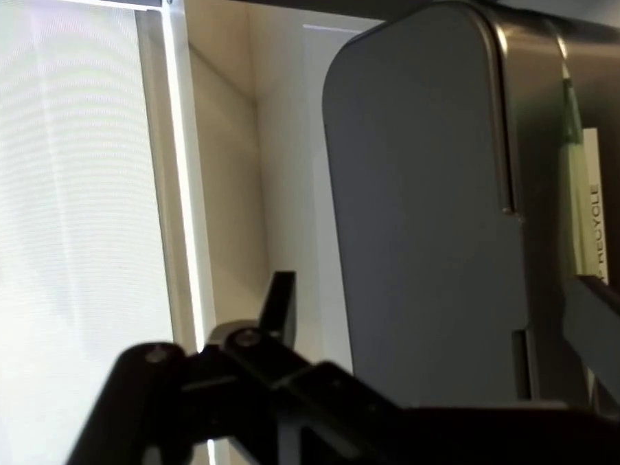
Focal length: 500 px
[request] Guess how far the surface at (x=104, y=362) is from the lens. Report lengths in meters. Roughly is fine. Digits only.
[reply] 0.84
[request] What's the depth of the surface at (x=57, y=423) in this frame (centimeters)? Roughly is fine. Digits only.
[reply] 81
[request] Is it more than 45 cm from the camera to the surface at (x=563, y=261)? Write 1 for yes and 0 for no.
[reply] 0
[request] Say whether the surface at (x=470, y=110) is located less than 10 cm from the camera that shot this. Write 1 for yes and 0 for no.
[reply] 0
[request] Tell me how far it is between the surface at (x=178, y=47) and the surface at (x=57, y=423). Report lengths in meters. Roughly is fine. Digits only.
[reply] 0.61
